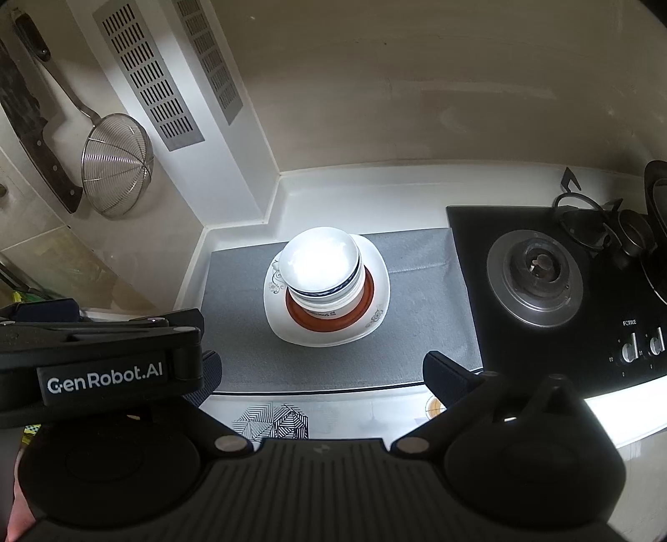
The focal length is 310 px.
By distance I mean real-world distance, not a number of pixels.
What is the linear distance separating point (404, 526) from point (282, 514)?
19 mm

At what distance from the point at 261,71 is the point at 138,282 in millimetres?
426

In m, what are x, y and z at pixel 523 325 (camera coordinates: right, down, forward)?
(0.323, 0.077, 0.418)

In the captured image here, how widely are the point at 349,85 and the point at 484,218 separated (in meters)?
0.357

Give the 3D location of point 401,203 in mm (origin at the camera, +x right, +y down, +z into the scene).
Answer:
(166, -152, 616)

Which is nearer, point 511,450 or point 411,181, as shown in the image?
point 511,450

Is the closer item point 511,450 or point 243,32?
point 511,450

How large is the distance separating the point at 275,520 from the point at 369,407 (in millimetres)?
414

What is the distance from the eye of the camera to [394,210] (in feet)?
1.993

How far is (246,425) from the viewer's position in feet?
1.437

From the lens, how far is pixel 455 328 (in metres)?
0.447

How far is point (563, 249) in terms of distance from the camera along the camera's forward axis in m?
0.452

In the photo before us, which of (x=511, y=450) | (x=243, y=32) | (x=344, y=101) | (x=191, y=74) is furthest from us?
(x=344, y=101)

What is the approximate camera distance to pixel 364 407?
41.7cm

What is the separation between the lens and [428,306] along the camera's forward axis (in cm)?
47.9

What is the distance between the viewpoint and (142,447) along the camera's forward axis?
0.158 ft

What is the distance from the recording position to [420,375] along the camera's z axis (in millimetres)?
425

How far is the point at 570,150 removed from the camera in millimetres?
479

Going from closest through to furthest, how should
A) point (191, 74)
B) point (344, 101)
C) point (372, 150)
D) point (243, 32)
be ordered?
point (191, 74) < point (243, 32) < point (344, 101) < point (372, 150)

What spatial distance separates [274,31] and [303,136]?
231mm

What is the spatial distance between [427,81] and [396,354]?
46.7cm

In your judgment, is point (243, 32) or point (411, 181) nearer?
point (243, 32)

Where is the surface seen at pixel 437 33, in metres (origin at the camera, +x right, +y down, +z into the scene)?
(0.190, -0.397, 0.365)
